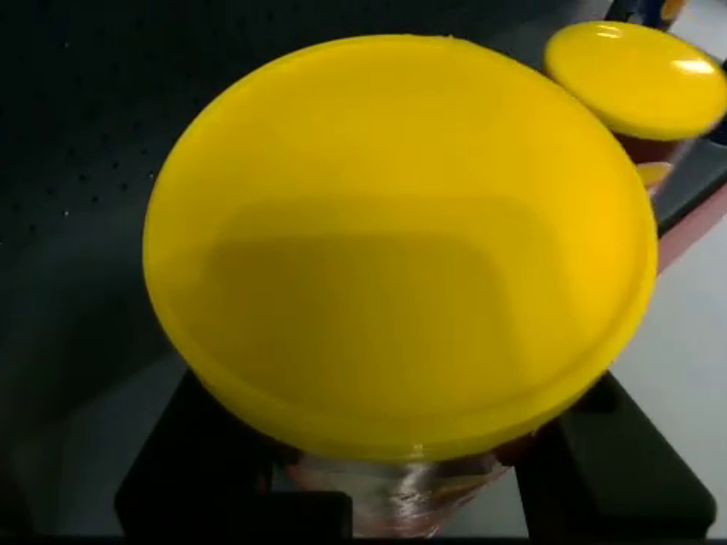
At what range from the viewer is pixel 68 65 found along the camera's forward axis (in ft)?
1.054

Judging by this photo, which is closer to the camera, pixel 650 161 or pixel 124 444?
pixel 650 161

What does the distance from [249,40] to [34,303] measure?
261 millimetres

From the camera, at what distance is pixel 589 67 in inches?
7.73

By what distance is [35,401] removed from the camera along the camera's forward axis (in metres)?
0.306

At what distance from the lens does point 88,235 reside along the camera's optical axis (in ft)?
1.269

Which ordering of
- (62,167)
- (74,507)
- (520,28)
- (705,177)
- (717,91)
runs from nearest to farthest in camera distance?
(717,91) → (74,507) → (62,167) → (705,177) → (520,28)

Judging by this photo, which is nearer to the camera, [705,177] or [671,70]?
[671,70]

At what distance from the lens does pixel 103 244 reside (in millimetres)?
383

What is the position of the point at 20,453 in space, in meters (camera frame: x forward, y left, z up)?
(0.287, 0.208, -0.110)

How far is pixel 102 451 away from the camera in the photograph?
0.292 metres

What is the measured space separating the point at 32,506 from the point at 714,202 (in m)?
0.583

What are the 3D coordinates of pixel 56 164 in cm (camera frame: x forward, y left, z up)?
(35.3, 22.5, 8.0)

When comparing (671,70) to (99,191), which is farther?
(99,191)

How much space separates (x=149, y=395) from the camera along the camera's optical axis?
315mm

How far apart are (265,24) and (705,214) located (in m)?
0.425

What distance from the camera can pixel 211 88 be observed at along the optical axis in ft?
1.304

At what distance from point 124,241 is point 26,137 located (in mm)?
98

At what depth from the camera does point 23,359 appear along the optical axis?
32.2cm

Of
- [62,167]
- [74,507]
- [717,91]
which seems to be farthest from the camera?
[62,167]

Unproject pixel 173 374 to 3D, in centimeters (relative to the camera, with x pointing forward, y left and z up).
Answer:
(32.4, 12.7, -6.9)

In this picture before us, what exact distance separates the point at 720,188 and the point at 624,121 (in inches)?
14.47

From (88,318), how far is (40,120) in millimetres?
141
